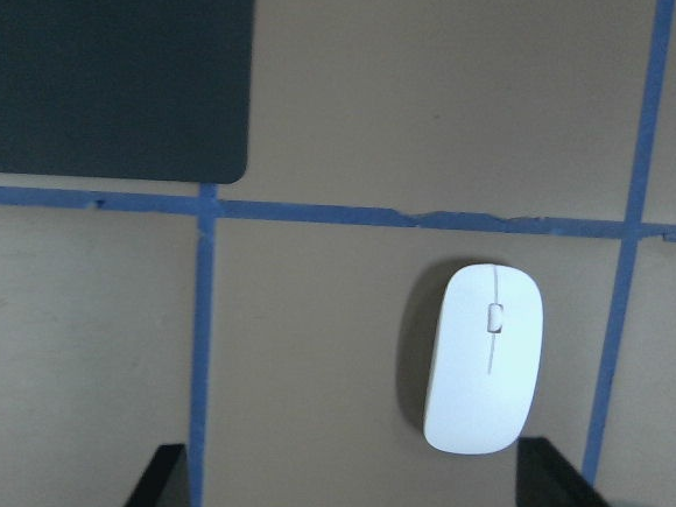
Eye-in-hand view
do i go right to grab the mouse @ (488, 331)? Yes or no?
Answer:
Yes.
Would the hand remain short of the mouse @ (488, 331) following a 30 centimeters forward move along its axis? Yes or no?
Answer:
No.
